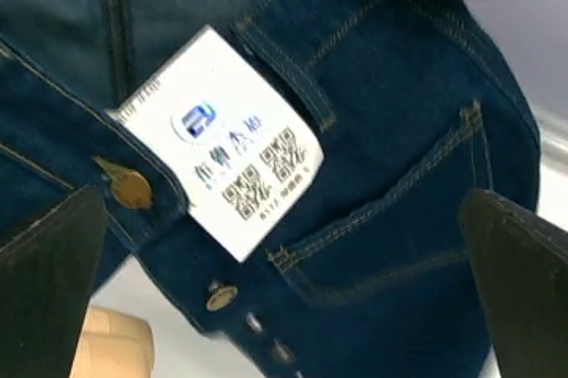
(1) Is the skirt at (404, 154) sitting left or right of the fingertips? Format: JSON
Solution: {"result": "right"}
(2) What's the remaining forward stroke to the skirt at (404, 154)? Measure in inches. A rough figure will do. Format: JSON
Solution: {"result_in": 4}
